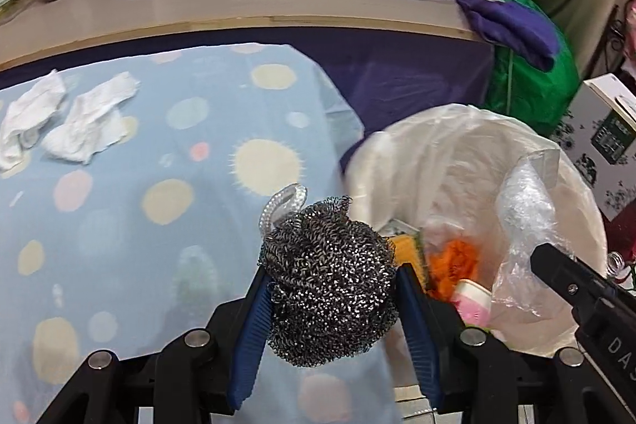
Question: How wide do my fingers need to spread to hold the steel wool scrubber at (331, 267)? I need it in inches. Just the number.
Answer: 1.6

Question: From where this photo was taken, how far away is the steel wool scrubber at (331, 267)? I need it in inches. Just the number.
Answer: 4.1

